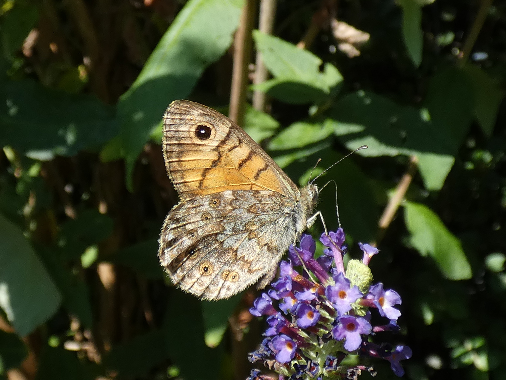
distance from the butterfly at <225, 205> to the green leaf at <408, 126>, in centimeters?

3.7 cm

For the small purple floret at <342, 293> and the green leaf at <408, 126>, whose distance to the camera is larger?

the green leaf

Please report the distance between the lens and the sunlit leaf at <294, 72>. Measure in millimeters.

149 mm

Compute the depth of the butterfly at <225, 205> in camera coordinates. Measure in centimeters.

14.3 cm

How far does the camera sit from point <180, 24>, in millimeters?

132 mm

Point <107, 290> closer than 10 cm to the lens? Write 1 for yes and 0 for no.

0

